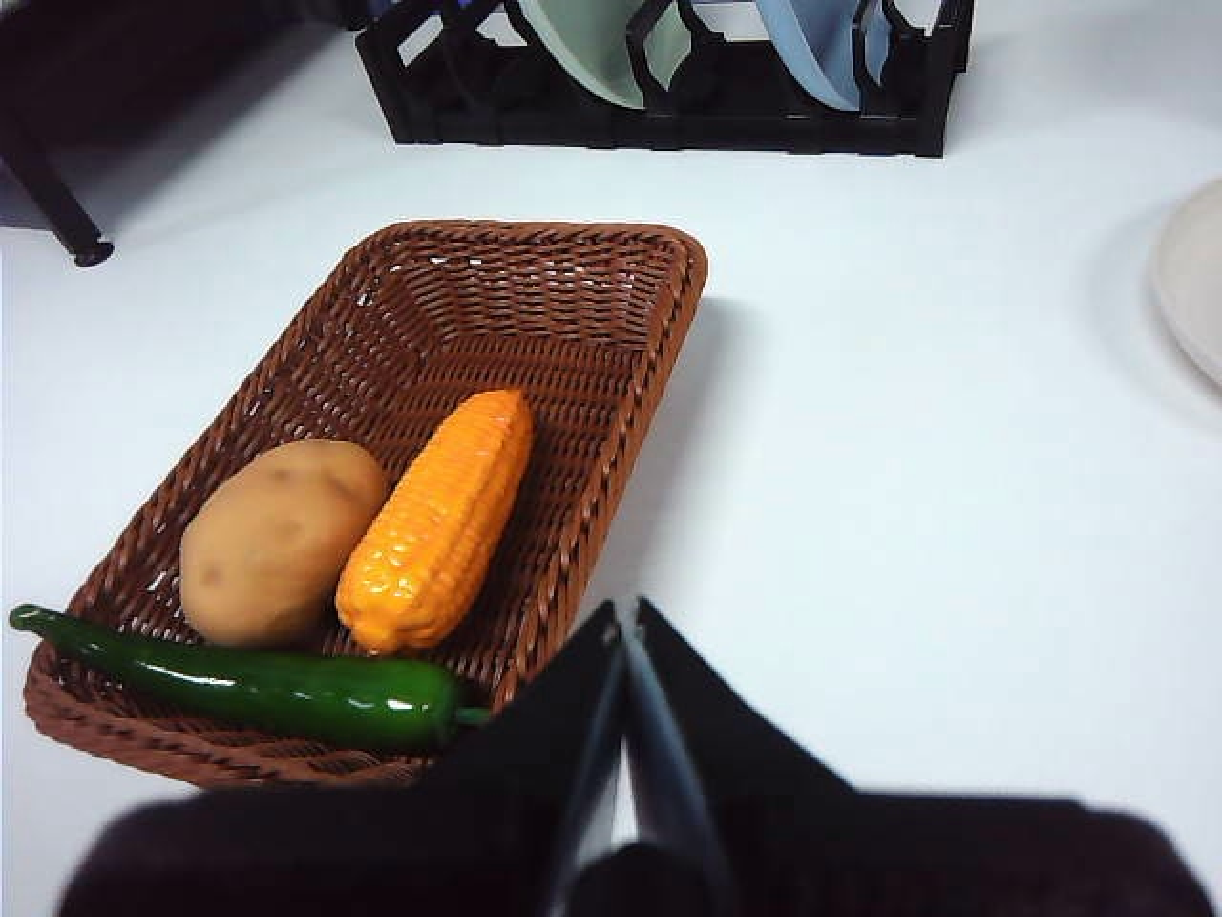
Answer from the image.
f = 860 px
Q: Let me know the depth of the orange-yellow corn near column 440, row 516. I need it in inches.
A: The camera is 12.8 in from the orange-yellow corn near column 440, row 516.
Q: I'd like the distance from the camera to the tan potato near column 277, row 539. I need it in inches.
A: It's 12.8 in away.
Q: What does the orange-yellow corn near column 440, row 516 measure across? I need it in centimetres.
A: I'd say 4.6 cm.
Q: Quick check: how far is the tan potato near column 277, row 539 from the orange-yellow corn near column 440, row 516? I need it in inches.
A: Best guess: 2.4 in.
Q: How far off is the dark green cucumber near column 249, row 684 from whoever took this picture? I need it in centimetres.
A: About 30.8 cm.
